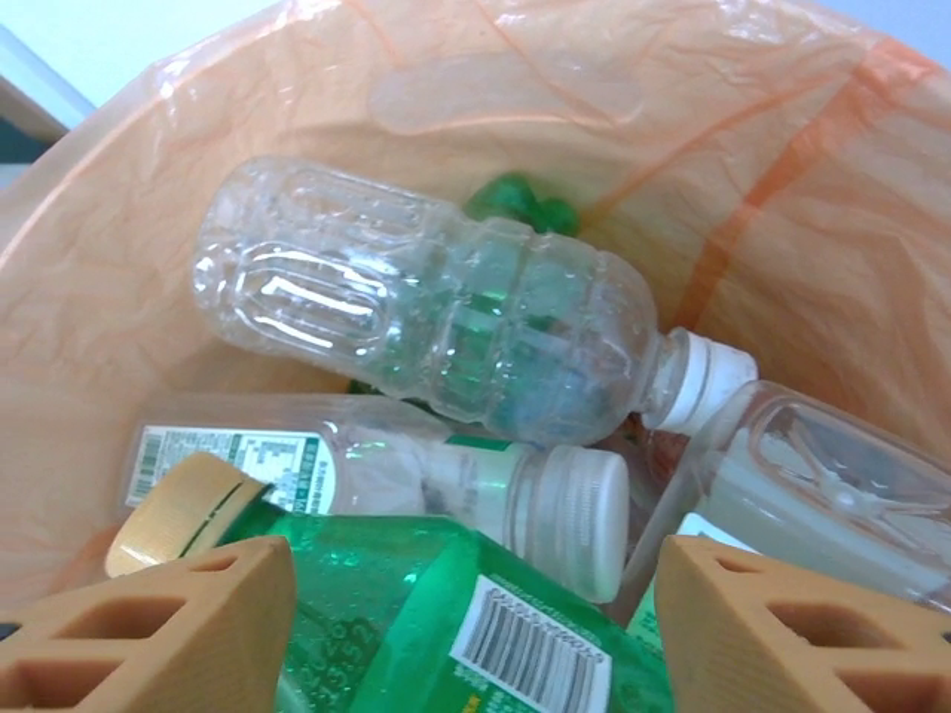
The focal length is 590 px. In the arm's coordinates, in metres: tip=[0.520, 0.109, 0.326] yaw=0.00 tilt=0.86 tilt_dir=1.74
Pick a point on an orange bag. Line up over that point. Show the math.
Orange bag: pixel (773, 164)
Going straight down, the gripper lands at: (501, 568)
Offset right in the picture ~ 0.074 m
Offset up in the picture ~ 0.105 m
Picture right, in the arm's axes = (cos(yaw), sin(yaw)) = (cos(0.00), sin(0.00)) = (1.000, 0.000)
Picture up, in the arm's axes = (-sin(yaw), cos(yaw)) = (0.000, 1.000)
Move = offset right * picture right + offset up * picture up = 0.074 * (1.000, 0.000) + 0.105 * (0.000, 1.000) = (0.074, 0.105) m
Goal = tip + move = (0.520, 0.109) + (0.074, 0.105) = (0.594, 0.214) m
Distance to move = sqrt(0.074**2 + 0.105**2) = 0.128 m
Lined up before moving (within 0.02 m)? 0.128 >= 0.02, so no
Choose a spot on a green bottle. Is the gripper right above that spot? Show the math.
Green bottle: pixel (448, 632)
Going straight down, the gripper lands at: (501, 568)
Offset right in the picture ~ -0.009 m
Offset up in the picture ~ -0.011 m
Picture right, in the arm's axes = (cos(yaw), sin(yaw)) = (cos(0.00), sin(0.00)) = (1.000, 0.000)
Picture up, in the arm's axes = (-sin(yaw), cos(yaw)) = (0.000, 1.000)
Move = offset right * picture right + offset up * picture up = -0.009 * (1.000, 0.000) + (-0.011) * (0.000, 1.000) = (-0.009, -0.011) m
Goal = tip + move = (0.520, 0.109) + (-0.009, -0.011) = (0.511, 0.098) m
Distance to move = sqrt((-0.009)**2 + (-0.011)**2) = 0.014 m
Lined up (within 0.02 m)? 0.014 < 0.02, so yes
